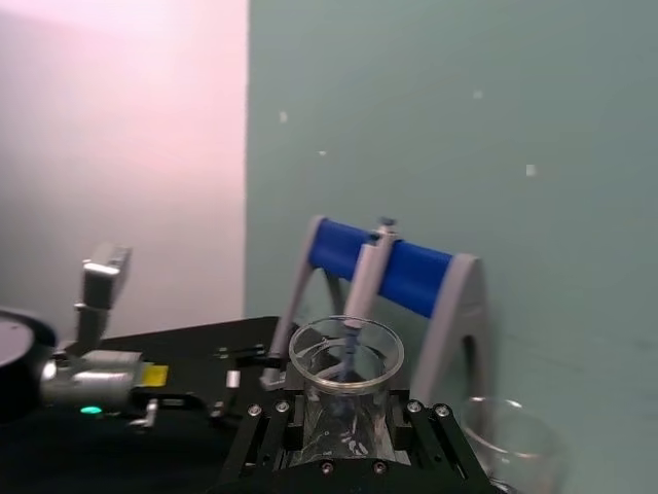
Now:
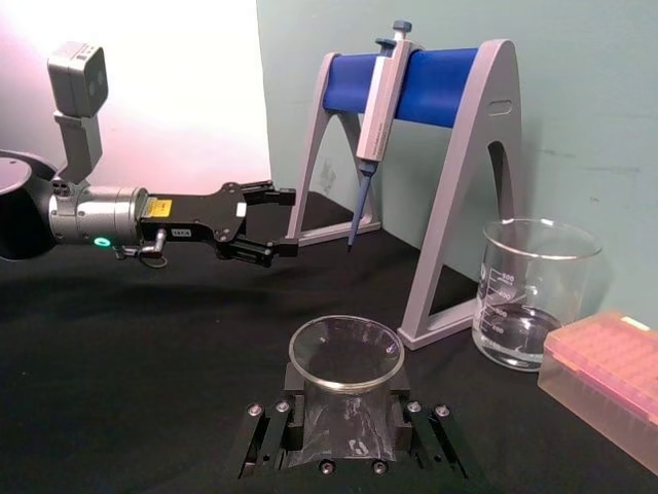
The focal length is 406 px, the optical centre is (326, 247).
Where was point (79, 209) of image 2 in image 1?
[75, 379]
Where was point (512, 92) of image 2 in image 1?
[481, 295]
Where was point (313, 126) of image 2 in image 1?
[298, 275]
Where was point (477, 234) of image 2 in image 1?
[448, 395]
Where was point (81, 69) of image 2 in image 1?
[113, 273]
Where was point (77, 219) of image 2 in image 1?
[71, 389]
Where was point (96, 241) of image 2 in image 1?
[84, 409]
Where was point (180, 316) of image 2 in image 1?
[154, 479]
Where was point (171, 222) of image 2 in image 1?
[165, 393]
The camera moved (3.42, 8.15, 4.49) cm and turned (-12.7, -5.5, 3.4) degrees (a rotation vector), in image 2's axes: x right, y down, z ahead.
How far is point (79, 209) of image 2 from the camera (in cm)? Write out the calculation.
Match in image 1: (75, 379)
Lens distortion: small
Without the rotation = (75, 379) rotated by (12.7, 5.5, -3.4) degrees = (141, 293)
Parallax in y = 293 − 209 = 84 px
Pixels from centre = 293 − 247 = 46 px
Depth = (focal length × move down − pixels from centre × move ahead) / parallax = (406 × 8.15 − 46 × 4.49) / 84 = (3308.9 − 206.54) / 84 = 3102.36 / 84 = 36.9 cm
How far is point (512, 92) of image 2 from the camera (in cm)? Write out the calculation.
Match in image 1: (481, 295)
Lens distortion: small
Without the rotation = (481, 295) rotated by (12.7, 5.5, -3.4) degrees = (528, 194)
Parallax in y = 194 − 92 = 102 px
Pixels from centre = 194 − 247 = -53 px
Depth = (focal length × move down − pixels from centre × move ahead) / parallax = (406 × 8.15 − (-53) × 4.49) / 102 = (3308.9 − (-237.97)) / 102 = 3546.87 / 102 = 34.8 cm
